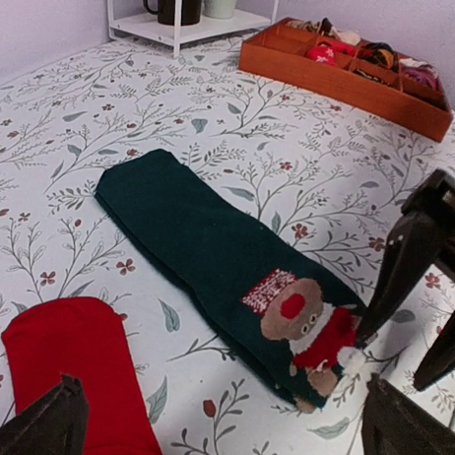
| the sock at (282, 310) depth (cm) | 21 |
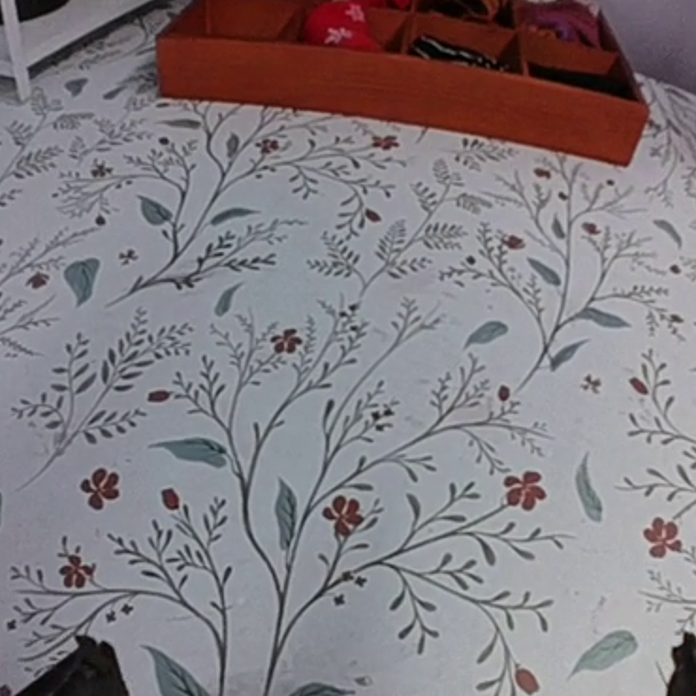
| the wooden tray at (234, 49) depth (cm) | 38 |
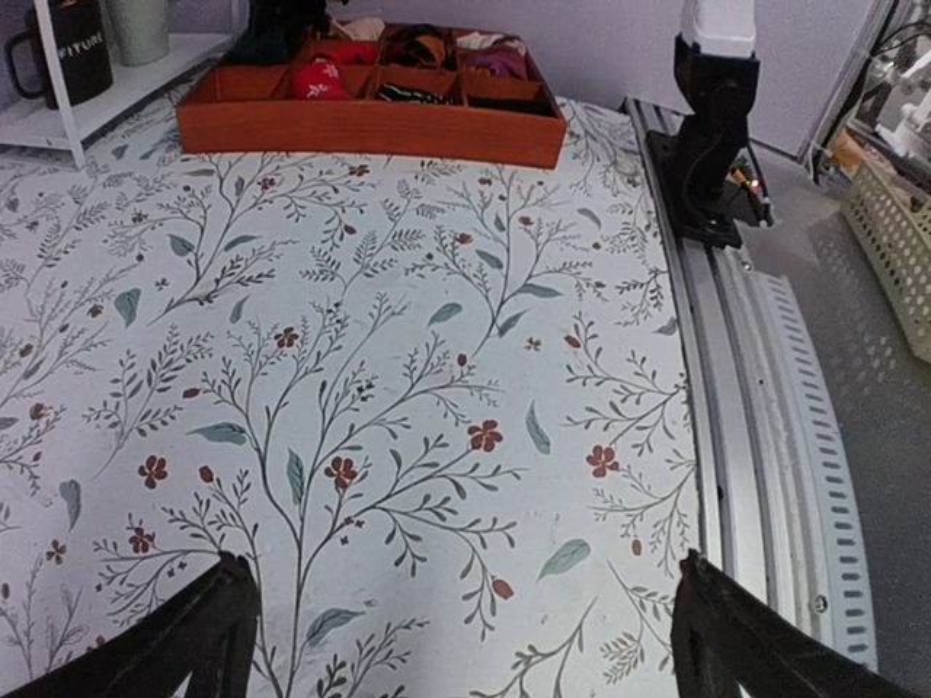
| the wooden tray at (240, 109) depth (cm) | 35 |
